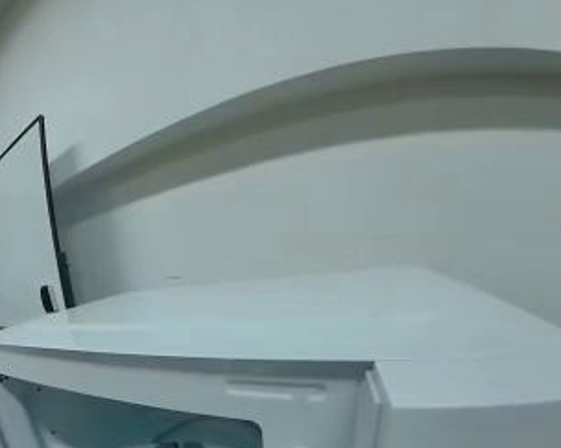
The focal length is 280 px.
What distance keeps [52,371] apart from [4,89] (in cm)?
201.4

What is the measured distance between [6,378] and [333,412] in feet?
1.024

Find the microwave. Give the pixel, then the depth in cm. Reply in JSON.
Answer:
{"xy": [336, 338], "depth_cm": 11.6}

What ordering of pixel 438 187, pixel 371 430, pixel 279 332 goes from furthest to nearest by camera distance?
pixel 438 187 → pixel 279 332 → pixel 371 430

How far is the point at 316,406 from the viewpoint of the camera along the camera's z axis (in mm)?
95

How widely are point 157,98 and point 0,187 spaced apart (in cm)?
89.1

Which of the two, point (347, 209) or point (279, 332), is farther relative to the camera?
point (347, 209)

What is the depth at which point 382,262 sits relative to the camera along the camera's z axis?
0.796m

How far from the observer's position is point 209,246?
3.083 feet

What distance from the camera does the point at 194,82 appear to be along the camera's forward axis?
0.813m

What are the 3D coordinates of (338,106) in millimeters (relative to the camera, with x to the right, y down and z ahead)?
(171, -336, 843)

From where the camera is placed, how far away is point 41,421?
187 millimetres

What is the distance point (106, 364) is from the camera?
0.370ft

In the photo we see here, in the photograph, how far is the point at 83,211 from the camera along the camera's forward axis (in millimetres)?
1126

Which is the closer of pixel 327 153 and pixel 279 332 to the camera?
pixel 279 332

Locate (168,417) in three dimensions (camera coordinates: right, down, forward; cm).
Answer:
(-16.2, 29.8, 33.7)

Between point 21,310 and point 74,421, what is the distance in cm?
111.1

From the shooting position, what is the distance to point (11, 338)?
150mm
